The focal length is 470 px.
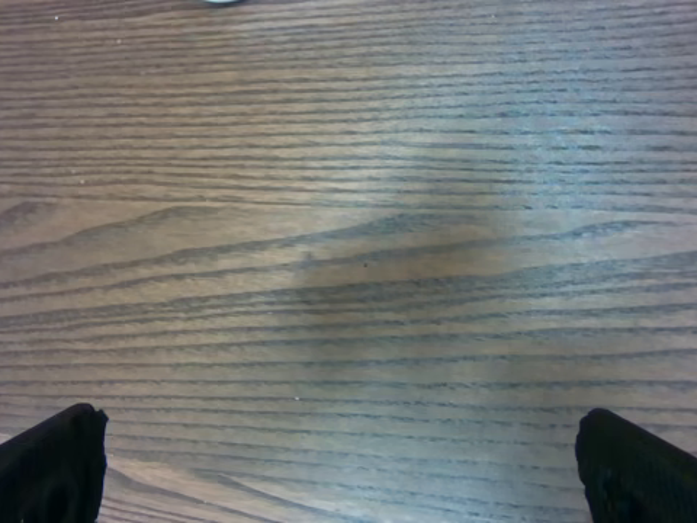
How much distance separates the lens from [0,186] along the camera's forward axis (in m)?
0.227

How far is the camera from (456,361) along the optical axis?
18.0 centimetres

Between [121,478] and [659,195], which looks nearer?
[659,195]

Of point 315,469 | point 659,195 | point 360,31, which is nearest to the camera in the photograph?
point 659,195

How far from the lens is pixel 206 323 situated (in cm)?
20.5

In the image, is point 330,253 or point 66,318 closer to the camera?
point 330,253

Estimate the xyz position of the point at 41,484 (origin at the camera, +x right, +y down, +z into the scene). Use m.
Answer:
(-0.050, 0.036, 0.076)

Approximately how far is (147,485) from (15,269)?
122 millimetres

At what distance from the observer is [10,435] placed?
0.783 ft

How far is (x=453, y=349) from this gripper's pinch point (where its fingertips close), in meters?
0.094

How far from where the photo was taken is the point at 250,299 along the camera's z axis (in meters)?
0.199

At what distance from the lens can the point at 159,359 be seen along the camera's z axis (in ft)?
0.699

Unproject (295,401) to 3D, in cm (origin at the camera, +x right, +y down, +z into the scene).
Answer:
(-2.2, 5.9, 19.8)

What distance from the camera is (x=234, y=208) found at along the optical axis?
19.7 centimetres

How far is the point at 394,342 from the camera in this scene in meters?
0.185

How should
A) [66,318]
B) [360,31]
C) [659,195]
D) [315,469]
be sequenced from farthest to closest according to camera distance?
[66,318] > [315,469] > [360,31] > [659,195]

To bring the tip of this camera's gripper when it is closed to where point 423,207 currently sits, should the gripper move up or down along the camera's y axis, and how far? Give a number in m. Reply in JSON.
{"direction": "up", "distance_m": 0.055}

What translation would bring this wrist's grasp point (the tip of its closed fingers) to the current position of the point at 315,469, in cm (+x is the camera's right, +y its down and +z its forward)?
(-1.4, 5.3, 10.3)

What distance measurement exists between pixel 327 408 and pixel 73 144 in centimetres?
16.5

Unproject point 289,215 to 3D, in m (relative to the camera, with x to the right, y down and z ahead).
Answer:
(-0.024, -0.019, 0.192)

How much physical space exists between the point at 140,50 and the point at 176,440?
174mm

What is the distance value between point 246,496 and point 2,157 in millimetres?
196

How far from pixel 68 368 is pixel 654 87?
271 millimetres

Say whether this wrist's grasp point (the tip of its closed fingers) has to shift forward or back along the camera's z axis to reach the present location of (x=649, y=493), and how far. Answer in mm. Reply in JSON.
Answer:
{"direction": "back", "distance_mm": 22}

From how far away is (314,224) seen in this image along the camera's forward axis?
18.9 cm

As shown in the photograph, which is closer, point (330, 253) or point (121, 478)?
point (330, 253)

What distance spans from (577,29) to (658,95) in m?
0.035
